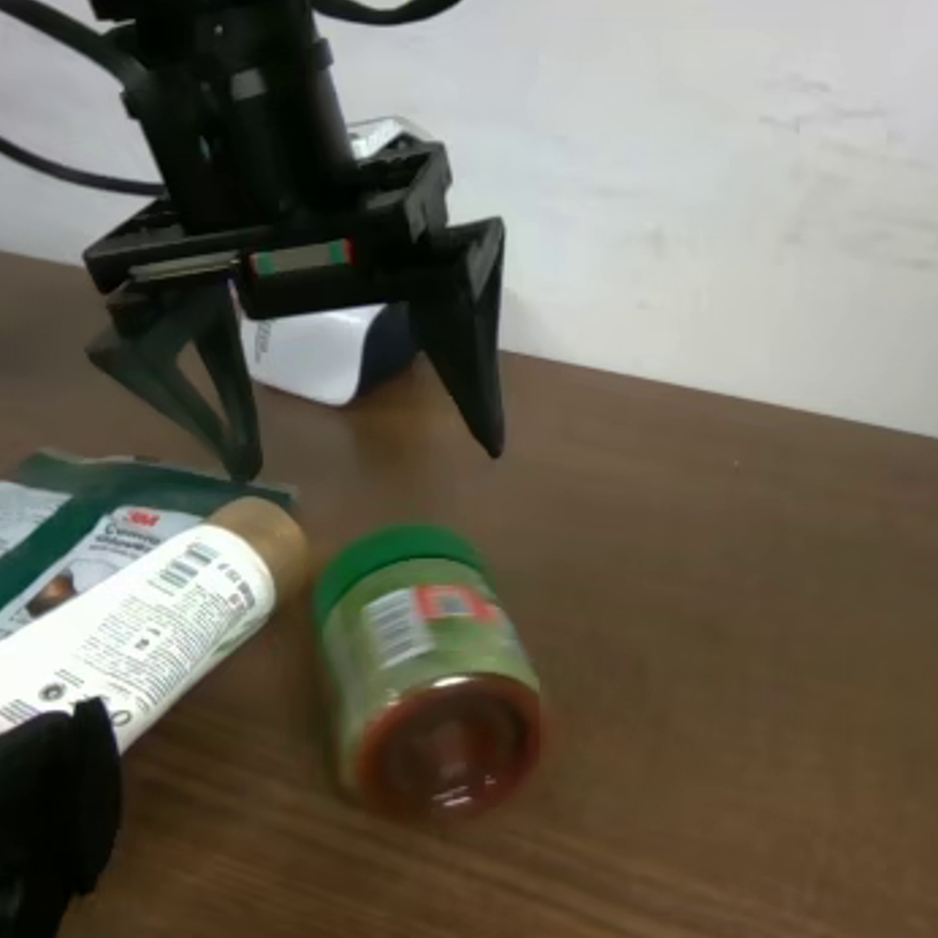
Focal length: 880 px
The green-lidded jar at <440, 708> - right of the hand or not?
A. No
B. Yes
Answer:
A
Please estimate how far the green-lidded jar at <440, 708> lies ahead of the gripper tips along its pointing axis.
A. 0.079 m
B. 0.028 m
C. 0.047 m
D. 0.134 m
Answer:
D
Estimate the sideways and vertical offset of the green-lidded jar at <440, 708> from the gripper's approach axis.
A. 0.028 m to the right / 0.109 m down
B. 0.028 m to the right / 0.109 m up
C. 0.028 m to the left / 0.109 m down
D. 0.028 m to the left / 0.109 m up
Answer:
C
